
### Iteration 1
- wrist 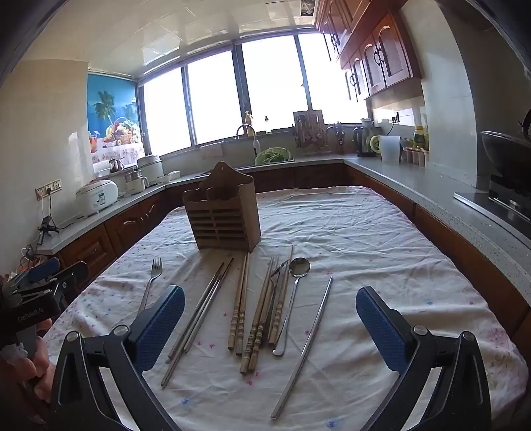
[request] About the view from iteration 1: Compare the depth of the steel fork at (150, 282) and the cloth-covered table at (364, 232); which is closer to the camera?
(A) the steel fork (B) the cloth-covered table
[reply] A

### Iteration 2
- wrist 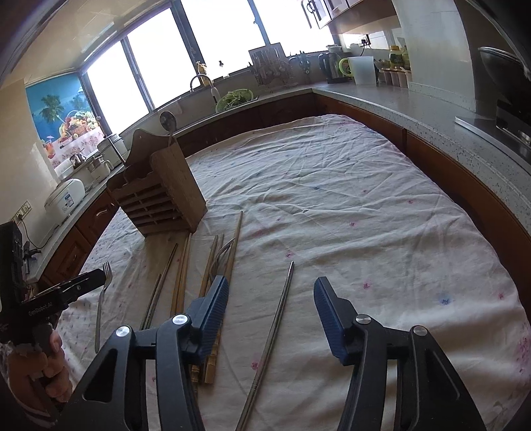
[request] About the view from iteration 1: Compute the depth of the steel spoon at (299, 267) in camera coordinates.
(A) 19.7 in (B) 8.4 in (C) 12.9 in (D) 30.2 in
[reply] C
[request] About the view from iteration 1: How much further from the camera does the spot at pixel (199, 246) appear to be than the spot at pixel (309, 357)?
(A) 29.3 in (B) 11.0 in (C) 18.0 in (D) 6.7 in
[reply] B
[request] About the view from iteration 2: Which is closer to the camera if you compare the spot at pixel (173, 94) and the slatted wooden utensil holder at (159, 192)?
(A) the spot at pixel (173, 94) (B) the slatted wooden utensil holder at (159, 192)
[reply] B
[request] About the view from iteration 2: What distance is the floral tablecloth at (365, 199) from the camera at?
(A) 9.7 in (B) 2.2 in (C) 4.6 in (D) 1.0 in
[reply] A
